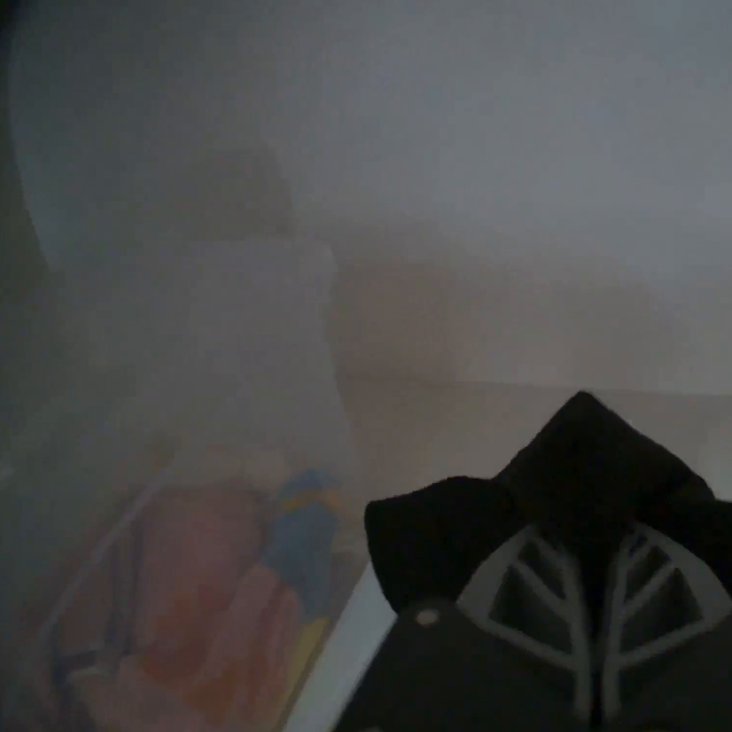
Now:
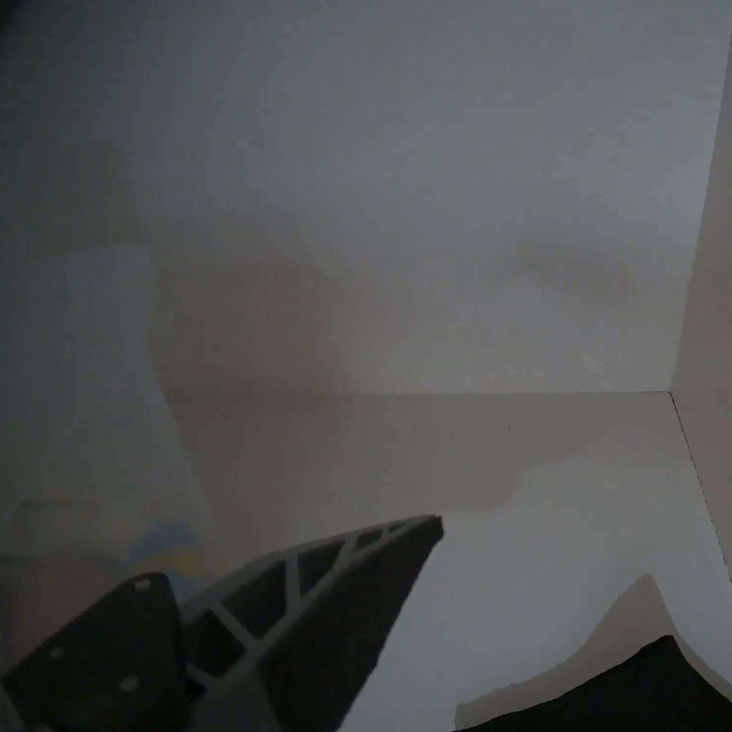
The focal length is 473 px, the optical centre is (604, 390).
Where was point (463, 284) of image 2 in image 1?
[571, 291]
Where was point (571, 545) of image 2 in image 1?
hidden
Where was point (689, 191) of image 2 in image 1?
out of view
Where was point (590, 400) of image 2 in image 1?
[675, 401]
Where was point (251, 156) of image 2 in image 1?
[399, 173]
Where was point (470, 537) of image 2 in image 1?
hidden
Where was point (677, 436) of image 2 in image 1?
out of view
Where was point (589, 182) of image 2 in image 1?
[687, 205]
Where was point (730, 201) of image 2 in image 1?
out of view
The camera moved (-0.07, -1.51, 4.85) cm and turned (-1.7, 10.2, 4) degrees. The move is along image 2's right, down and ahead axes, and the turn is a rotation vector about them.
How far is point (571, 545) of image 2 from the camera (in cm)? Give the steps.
Same point in image 1: hidden, so can't triangulate
Depth by eye ≈ 35.1 cm
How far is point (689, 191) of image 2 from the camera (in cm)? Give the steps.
Same point in image 1: out of view, so can't triangulate
Depth by eye ≈ 37.0 cm
